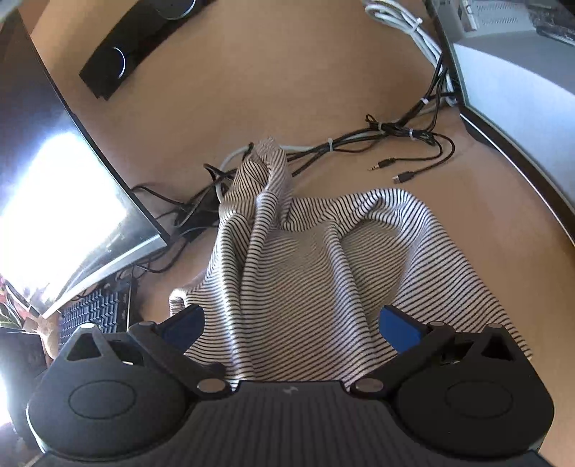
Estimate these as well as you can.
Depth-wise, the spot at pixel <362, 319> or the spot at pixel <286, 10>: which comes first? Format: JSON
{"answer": "spot at pixel <362, 319>"}
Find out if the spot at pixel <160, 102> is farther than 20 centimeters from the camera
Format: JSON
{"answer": true}
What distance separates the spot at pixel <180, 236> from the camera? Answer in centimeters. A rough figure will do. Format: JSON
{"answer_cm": 46}
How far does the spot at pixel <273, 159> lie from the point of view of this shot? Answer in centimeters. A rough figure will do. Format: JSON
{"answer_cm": 30}
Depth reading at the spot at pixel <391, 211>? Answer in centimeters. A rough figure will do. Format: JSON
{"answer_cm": 24}
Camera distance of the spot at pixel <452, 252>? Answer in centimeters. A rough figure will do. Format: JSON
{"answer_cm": 18}
